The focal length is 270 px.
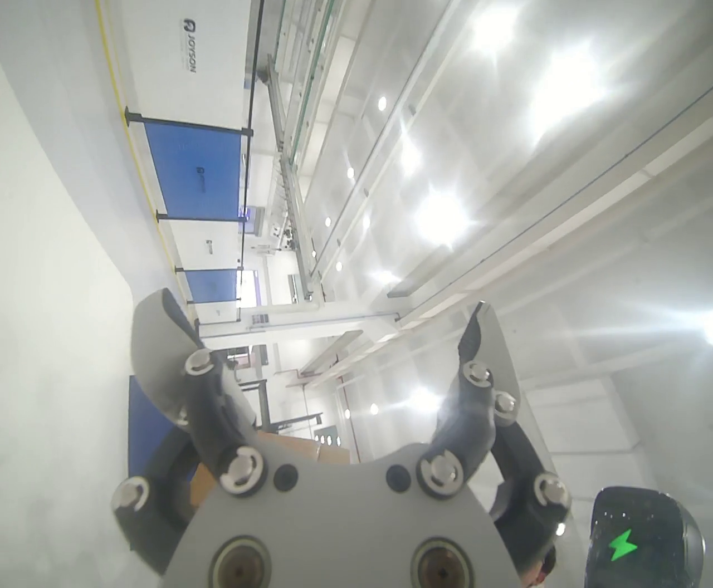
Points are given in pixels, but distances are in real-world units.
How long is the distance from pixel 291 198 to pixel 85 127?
200.41 inches

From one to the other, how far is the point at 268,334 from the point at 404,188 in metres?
4.438

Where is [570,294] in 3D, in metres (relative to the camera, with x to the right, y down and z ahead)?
(3.872, 0.002, 4.466)

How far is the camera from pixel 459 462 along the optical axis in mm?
64

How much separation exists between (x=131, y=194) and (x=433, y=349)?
241.59 inches

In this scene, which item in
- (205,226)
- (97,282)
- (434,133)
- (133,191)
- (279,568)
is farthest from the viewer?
(434,133)

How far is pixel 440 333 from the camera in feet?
20.320

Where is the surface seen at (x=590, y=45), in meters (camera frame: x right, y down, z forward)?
(2.900, -2.947, 2.747)

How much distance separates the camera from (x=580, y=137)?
3349 millimetres

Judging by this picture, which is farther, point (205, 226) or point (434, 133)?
point (434, 133)

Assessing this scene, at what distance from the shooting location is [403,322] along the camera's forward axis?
6.699 m

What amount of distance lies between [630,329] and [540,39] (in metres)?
4.252

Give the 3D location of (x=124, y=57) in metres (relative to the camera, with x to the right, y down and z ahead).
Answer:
(-1.891, -2.015, 2.043)

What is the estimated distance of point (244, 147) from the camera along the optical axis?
3.044 m

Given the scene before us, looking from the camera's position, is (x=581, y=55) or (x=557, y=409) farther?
(x=557, y=409)

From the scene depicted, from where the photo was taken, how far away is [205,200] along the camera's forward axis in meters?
3.490

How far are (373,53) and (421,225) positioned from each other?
3.389m

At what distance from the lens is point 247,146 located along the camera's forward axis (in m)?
3.034

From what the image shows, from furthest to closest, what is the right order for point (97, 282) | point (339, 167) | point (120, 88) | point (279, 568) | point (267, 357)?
point (267, 357) > point (339, 167) > point (120, 88) > point (97, 282) > point (279, 568)

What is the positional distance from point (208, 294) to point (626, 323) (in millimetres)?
7148

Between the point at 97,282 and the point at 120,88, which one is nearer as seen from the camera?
the point at 97,282

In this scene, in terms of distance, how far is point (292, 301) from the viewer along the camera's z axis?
7.381 meters

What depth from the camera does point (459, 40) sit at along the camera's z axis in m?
3.403
